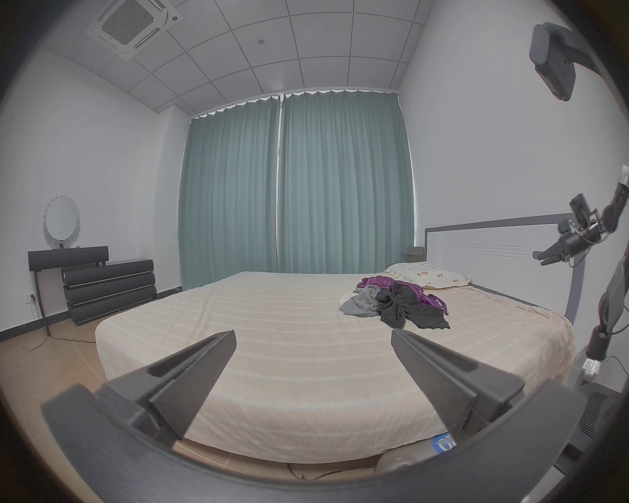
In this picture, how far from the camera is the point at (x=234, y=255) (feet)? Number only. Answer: 6.9
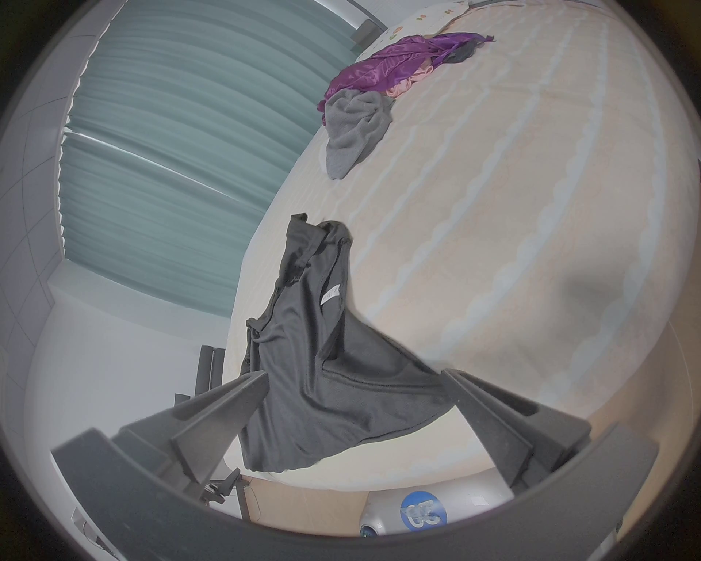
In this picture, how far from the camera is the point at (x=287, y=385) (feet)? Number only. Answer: 0.9
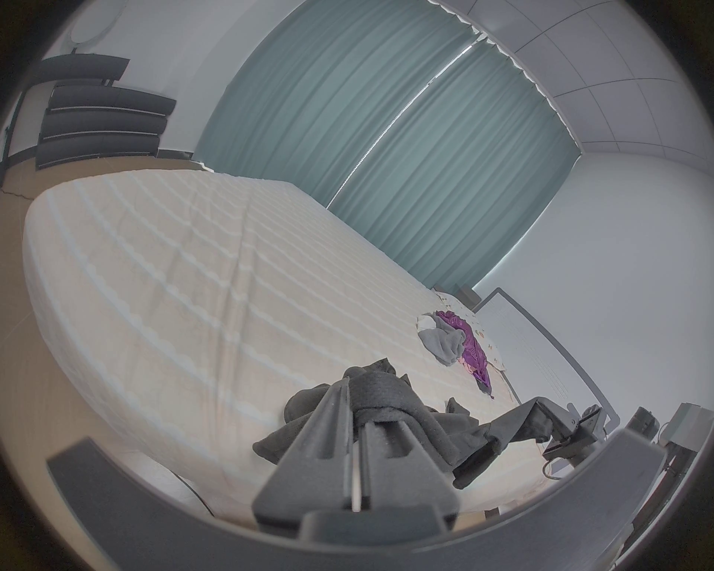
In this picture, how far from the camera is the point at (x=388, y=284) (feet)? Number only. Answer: 3.0
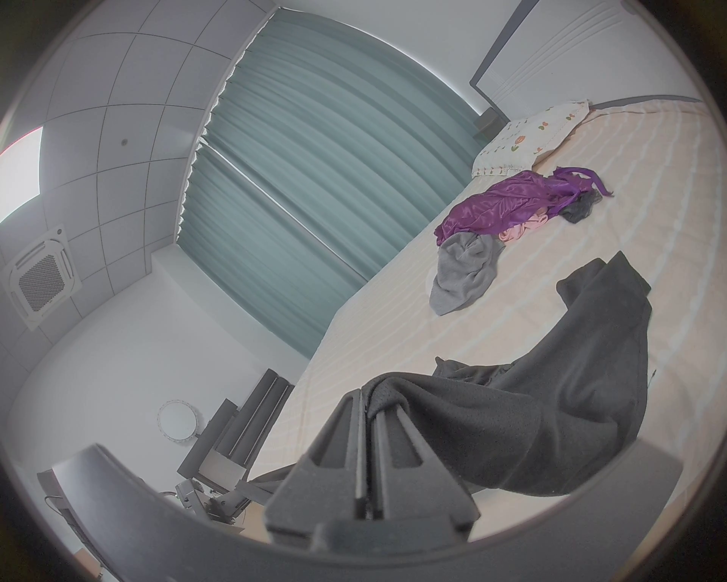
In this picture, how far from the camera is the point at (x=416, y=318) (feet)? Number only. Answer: 1.8
